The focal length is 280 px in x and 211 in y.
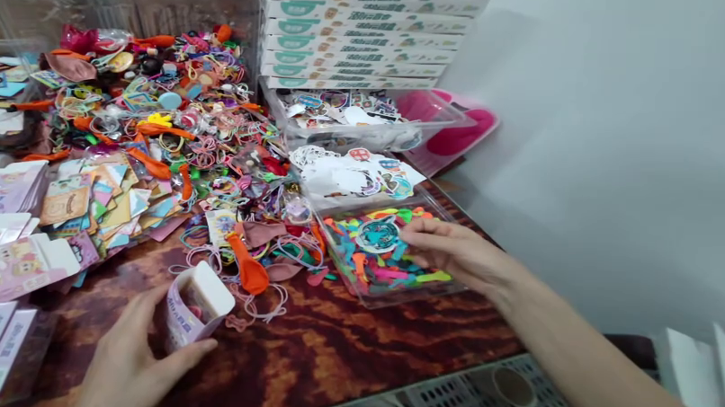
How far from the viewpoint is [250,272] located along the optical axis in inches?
15.24

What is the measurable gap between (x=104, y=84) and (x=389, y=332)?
670 millimetres

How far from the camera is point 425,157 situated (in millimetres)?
1049

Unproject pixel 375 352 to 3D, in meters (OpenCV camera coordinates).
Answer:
(0.004, 0.231, 0.429)

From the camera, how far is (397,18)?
0.466m

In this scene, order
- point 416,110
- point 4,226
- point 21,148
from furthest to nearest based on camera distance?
point 416,110
point 21,148
point 4,226

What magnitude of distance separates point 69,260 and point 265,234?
268 mm

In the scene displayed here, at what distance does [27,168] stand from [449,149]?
3.317 feet

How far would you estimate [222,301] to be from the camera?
0.890 feet

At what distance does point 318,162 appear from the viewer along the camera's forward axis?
1.664 feet

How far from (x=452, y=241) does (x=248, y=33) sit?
1.837 feet

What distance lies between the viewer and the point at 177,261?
37.4 cm

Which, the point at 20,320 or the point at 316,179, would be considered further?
the point at 316,179

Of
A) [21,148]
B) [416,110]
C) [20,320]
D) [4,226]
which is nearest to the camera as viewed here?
[20,320]

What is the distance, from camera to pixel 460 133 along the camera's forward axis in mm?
908

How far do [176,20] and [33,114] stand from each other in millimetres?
421

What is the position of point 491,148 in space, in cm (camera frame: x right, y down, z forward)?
(33.9, -21.8, 101.1)

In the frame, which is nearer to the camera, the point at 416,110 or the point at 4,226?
the point at 4,226

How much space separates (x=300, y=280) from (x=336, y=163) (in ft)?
0.821

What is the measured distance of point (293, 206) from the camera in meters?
0.460

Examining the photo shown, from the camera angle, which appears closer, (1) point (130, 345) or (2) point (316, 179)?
(1) point (130, 345)

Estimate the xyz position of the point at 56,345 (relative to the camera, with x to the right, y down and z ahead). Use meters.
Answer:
(-0.334, 0.230, 0.263)

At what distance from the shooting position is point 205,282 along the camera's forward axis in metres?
0.278
